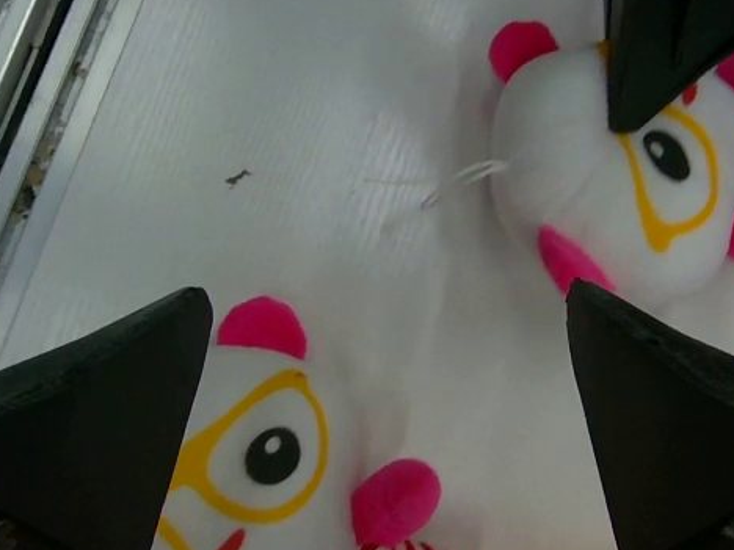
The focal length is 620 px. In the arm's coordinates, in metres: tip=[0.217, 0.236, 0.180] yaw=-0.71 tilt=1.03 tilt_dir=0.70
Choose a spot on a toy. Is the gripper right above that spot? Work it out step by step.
Toy: at (270, 508)
Where the gripper would land: (315, 303)
Offset right in the picture: about -0.022 m
Offset up in the picture: about -0.072 m
Picture right, in the arm's axes = (cos(yaw), sin(yaw)) = (cos(-0.71), sin(-0.71)) = (0.758, -0.652)
Picture up, in the arm's axes = (-sin(yaw), cos(yaw)) = (0.652, 0.758)
Move = offset right * picture right + offset up * picture up = -0.022 * (0.758, -0.652) + (-0.072) * (0.652, 0.758) = (-0.064, -0.040) m
Target = tip + move = (0.217, 0.236) + (-0.064, -0.040) = (0.153, 0.196) m
Distance to move = sqrt((-0.064)^2 + (-0.040)^2) = 0.075 m
Lined up (within 0.02 m)? 0.075 >= 0.02, so no
